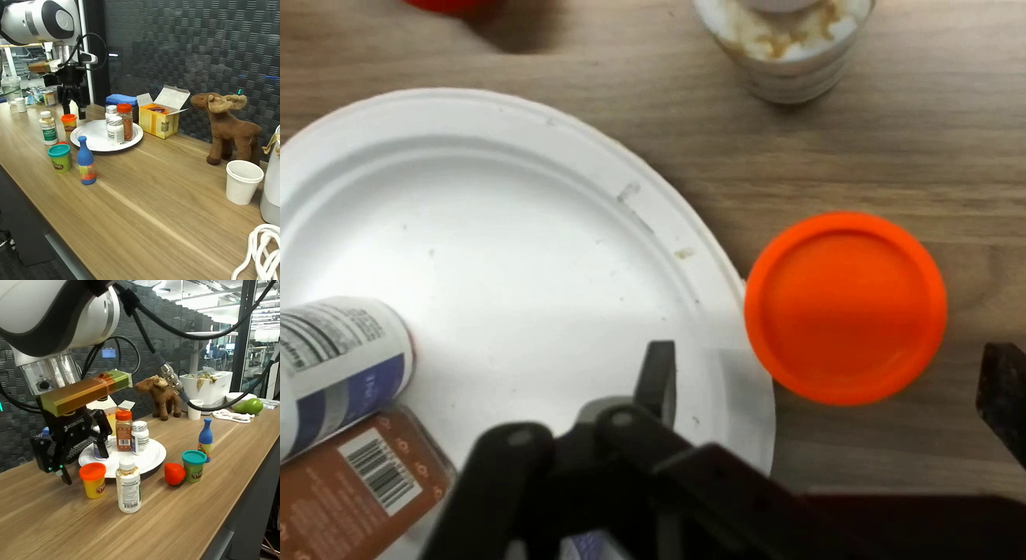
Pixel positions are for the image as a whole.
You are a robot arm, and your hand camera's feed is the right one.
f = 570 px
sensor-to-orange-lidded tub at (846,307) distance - 150 mm
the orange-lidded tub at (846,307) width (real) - 51 mm
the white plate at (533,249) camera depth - 209 mm
